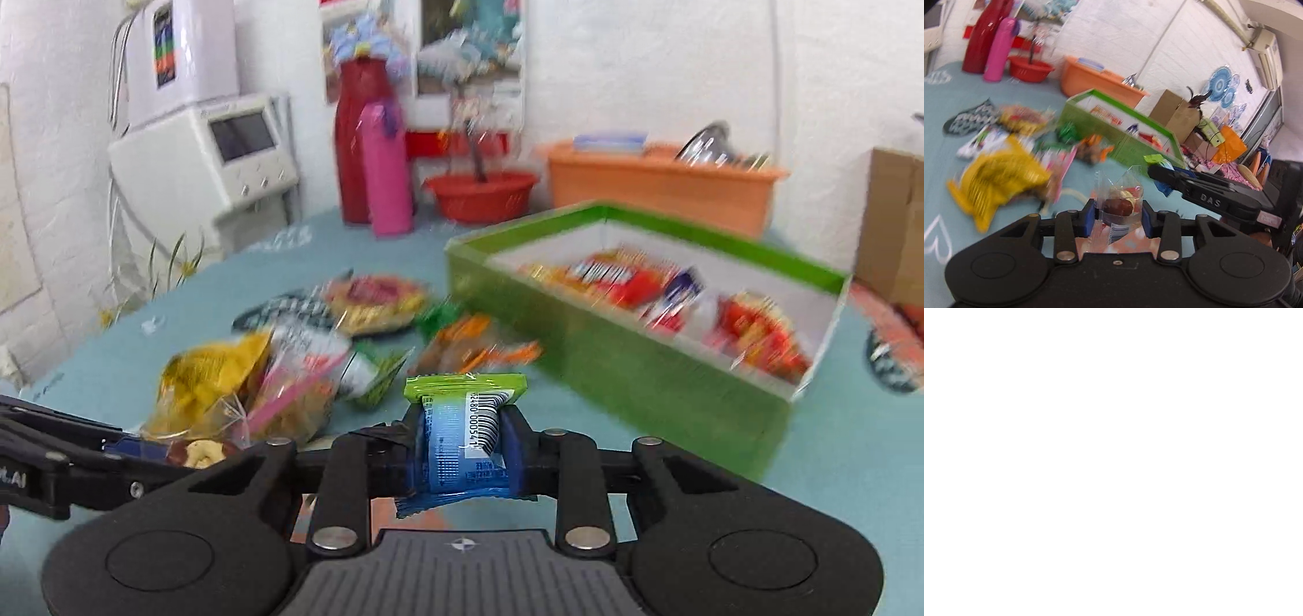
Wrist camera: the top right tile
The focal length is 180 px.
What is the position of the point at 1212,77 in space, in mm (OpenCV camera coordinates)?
(665, -599, 1005)

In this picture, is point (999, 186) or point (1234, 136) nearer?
point (999, 186)

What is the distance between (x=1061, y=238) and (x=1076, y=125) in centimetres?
29.1

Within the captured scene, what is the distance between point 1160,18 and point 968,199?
37.21 inches

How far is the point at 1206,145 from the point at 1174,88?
0.416 meters

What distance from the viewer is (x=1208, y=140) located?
1082 mm

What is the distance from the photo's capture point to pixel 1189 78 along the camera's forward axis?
947 mm

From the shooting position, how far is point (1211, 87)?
3.494ft

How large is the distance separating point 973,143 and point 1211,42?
1232mm

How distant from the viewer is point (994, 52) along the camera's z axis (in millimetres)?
325

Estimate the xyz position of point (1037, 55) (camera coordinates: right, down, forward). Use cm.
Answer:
(-30.0, -40.2, 51.9)

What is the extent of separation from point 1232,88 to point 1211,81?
0.345 meters

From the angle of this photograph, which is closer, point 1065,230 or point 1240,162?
point 1065,230

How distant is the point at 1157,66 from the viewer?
2.661 ft

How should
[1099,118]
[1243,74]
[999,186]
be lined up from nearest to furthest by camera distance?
1. [999,186]
2. [1099,118]
3. [1243,74]

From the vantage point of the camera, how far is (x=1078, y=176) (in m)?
0.276

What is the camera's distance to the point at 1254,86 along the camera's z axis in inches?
50.51

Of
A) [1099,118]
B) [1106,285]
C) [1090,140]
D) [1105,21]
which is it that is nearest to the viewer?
[1106,285]

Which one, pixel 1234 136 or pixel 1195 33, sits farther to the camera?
pixel 1234 136

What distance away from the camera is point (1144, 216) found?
116mm

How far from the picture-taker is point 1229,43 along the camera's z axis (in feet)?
2.742

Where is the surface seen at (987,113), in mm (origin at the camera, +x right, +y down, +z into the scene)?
(-258, -97, 269)

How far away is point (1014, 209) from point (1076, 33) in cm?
69.3
